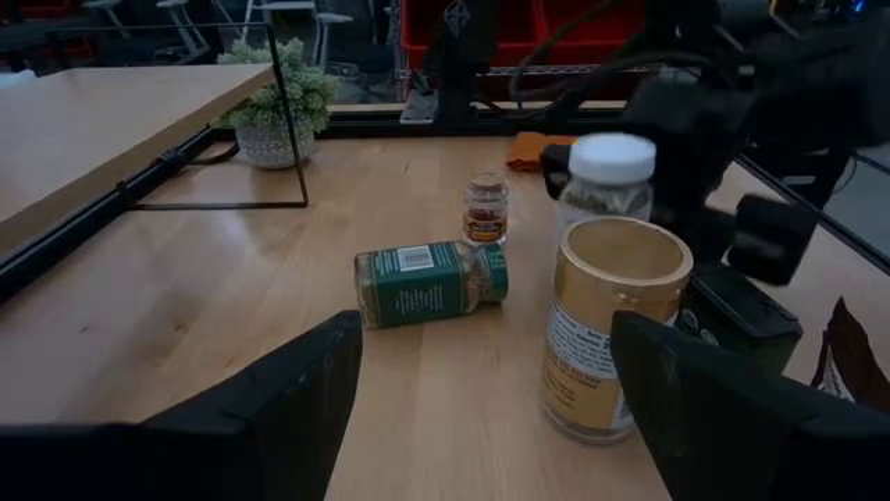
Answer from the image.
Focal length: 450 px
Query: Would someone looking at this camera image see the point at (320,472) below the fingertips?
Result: Yes.
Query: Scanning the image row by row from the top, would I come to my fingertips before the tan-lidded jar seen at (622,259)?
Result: No.
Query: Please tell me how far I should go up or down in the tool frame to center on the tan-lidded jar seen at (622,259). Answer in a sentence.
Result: Move the gripper 0.9 inches down.
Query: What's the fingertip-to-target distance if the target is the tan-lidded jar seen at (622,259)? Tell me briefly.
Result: About 5.5 inches straight-line.
